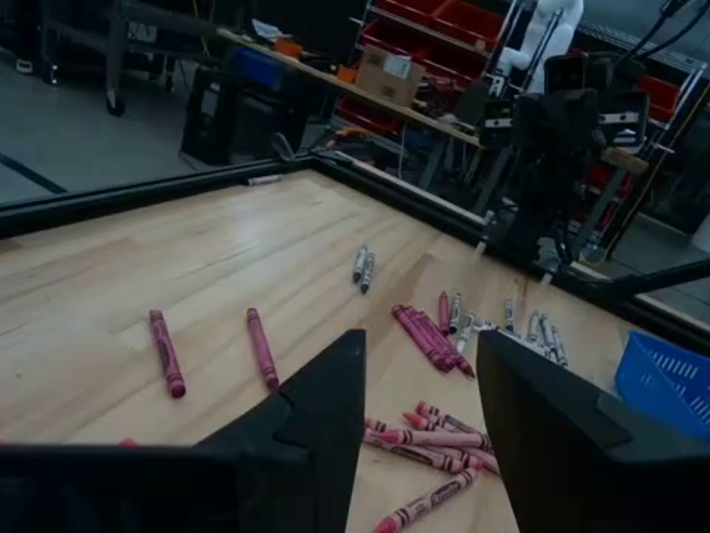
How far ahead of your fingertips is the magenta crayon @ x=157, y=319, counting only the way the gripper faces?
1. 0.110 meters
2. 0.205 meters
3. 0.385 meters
2
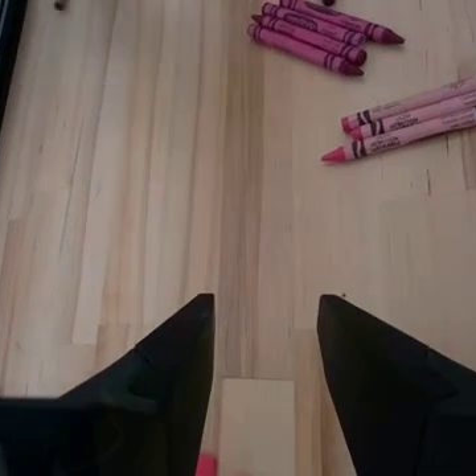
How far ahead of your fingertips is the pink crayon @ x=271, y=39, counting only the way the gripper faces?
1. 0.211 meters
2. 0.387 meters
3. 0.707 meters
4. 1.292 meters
1
